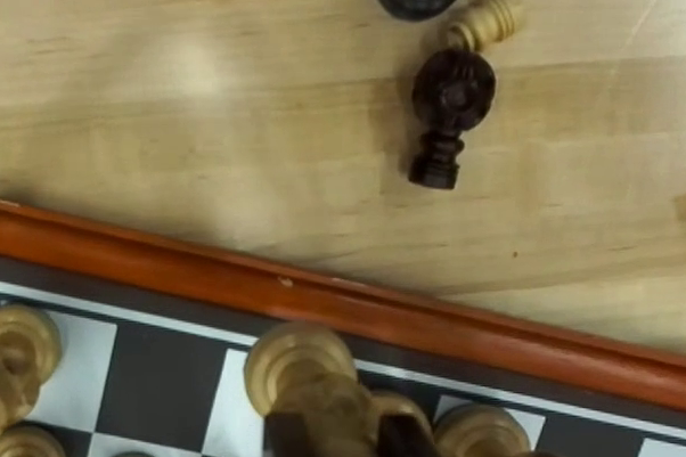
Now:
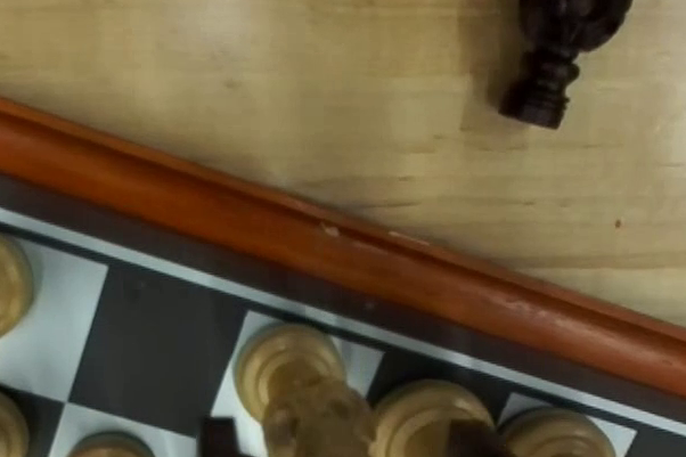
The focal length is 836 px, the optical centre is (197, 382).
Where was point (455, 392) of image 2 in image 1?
[397, 399]
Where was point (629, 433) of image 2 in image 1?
[539, 419]
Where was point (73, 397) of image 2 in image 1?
[98, 428]
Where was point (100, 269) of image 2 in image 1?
[112, 328]
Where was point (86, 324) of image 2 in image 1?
[103, 370]
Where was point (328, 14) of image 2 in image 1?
[269, 118]
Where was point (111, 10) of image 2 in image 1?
[103, 131]
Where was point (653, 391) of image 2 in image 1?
[555, 384]
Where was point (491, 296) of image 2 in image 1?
[417, 321]
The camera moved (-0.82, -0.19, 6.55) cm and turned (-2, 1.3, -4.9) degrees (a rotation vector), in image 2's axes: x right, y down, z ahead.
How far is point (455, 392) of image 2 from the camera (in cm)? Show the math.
Match in image 1: (397, 399)
Lens distortion: small
Without the rotation = (397, 399) rotated by (2, -1.3, 4.9) degrees = (376, 386)
Parallax in x = 376 - 455 = -79 px
Pixels from centre = 376 - 197 = 179 px
Depth = (focal length * move right - pixels from centre * move ahead) / parallax = (836 * (-0.82) - 179 * 6.55) / (-79) = (-685.52 - 1172.45) / (-79) = -1857.97 / (-79) = 23.5 cm
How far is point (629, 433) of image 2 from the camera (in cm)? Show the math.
Match in image 1: (539, 419)
Lens distortion: small
Without the rotation = (539, 419) rotated by (2, -1.3, 4.9) degrees = (513, 418)
Parallax in x = 513 - 629 = -116 px
Pixels from centre = 513 - 197 = 316 px
Depth = (focal length * move right - pixels from centre * move ahead) / parallax = (836 * (-0.82) - 316 * 6.55) / (-116) = (-685.52 - 2069.8) / (-116) = -2755.32 / (-116) = 23.8 cm
